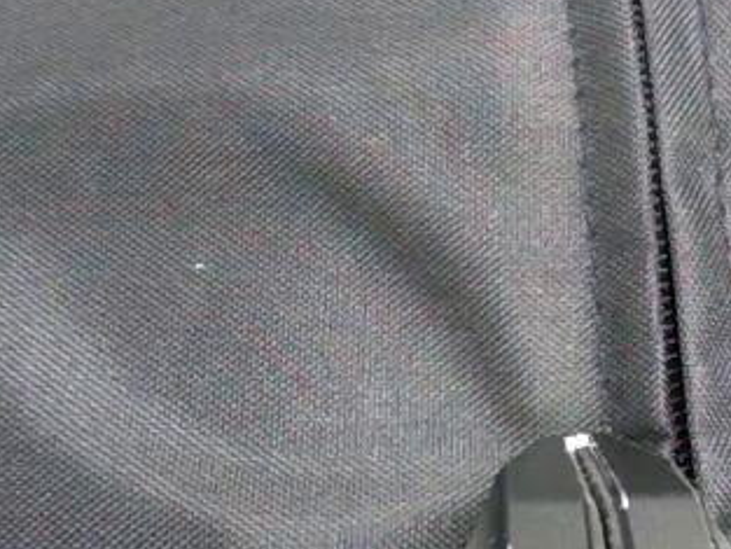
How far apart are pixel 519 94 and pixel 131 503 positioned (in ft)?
0.221

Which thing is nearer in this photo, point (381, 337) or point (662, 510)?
point (662, 510)

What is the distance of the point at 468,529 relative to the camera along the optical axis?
0.306 ft

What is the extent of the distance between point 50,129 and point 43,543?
5.4 cm

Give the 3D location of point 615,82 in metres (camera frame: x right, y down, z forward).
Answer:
(0.031, -0.024, 0.115)

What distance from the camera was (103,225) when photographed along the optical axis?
0.119 meters

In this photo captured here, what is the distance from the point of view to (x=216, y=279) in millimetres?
115

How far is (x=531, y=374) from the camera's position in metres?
0.099

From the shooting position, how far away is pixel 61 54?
13.2 centimetres

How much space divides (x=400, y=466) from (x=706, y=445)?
3.2 cm

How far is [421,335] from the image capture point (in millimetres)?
106

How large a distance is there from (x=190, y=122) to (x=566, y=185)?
5.0 centimetres

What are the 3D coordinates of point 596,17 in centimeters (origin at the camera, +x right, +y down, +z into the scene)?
(3.0, -3.3, 12.1)

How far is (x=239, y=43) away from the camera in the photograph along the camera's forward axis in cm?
13.3

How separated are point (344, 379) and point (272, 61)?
4.8cm

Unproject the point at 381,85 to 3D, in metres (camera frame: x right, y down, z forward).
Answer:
(0.003, -0.024, 0.125)

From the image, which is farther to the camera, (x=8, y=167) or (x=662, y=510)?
(x=8, y=167)

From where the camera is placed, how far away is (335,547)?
0.307ft

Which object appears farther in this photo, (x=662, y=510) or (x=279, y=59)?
(x=279, y=59)

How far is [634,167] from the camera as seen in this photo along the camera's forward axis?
107 millimetres
